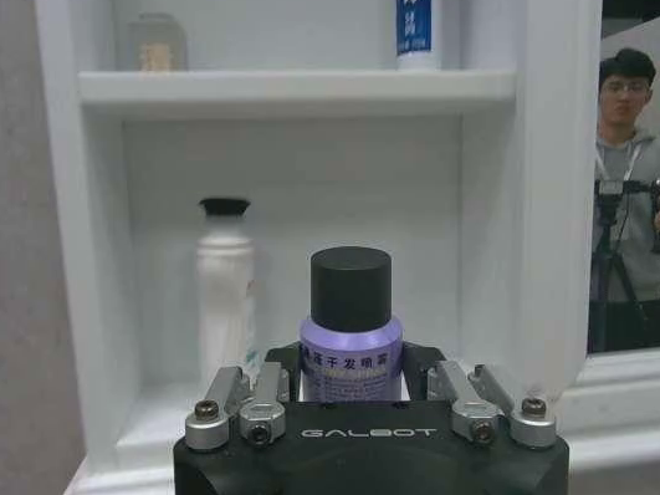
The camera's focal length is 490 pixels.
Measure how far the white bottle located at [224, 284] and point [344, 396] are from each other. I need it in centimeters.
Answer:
Around 14.7 cm
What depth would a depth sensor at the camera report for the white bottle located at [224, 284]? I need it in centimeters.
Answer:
Around 31.7 cm
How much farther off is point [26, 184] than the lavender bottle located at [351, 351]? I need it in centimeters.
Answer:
Around 15.3 cm
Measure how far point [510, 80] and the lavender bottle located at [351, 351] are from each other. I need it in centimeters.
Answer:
Around 20.3 cm
